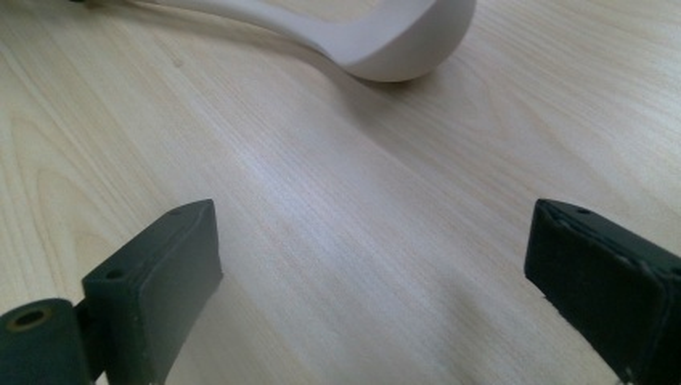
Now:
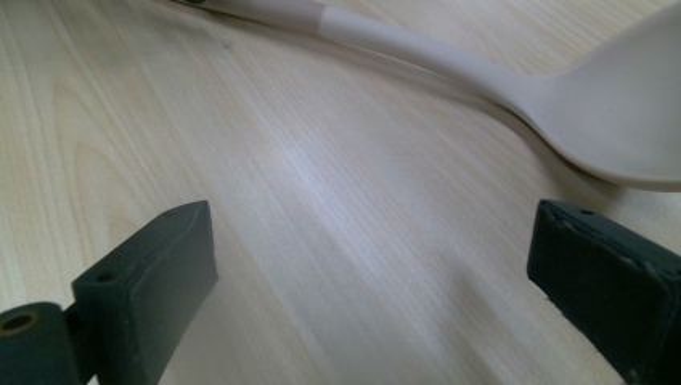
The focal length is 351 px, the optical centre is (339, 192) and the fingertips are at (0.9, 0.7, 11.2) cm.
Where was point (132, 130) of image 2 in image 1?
[91, 151]
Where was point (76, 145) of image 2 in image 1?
[36, 170]
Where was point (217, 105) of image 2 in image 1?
[172, 118]
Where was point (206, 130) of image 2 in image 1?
[163, 143]
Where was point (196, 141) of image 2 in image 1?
[154, 154]
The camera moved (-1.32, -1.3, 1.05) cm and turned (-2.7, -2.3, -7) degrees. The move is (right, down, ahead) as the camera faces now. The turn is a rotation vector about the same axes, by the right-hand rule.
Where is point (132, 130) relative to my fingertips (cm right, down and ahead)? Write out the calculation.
Match in image 1: (91, 151)
Lens distortion: small
Corrected for the turn = (91, 151) rotated by (2.7, 2.3, 7) degrees = (117, 107)
Disparity in y = 107 − 130 = -23 px
Pixels from centre = 107 − 192 = -85 px
Depth = (focal length × move down − pixels from centre × move ahead) / disparity = (351 × (-1.3) − (-85) × 1.05) / (-23) = (-456.3 − (-89.25)) / (-23) = -367.05 / (-23) = 16.0 cm
Right of the camera ≈ -9.6 cm
Down from the camera ≈ -2.8 cm
Offset = (right, down, depth) − fingertips = (-9.6, -2.8, 16.0) − (0.9, 0.7, 11.2) = (-10.5, -3.5, 4.8) cm
Would closing now pinch that exact spot? no
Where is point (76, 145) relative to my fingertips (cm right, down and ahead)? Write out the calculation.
Match in image 1: (36, 170)
Lens distortion: small
Corrected for the turn = (36, 170) rotated by (2.7, 2.3, 7) degrees = (64, 119)
Disparity in y = 119 − 145 = -26 px
Pixels from centre = 119 − 192 = -73 px
Depth = (focal length × move down − pixels from centre × move ahead) / disparity = (351 × (-1.3) − (-73) × 1.05) / (-26) = (-456.3 − (-76.65)) / (-26) = -379.65 / (-26) = 14.6 cm
Right of the camera ≈ -11.1 cm
Down from the camera ≈ -2.0 cm
Offset = (right, down, depth) − fingertips = (-11.1, -2.0, 14.6) − (0.9, 0.7, 11.2) = (-12.0, -2.7, 3.4) cm
Would closing now pinch that exact spot? no
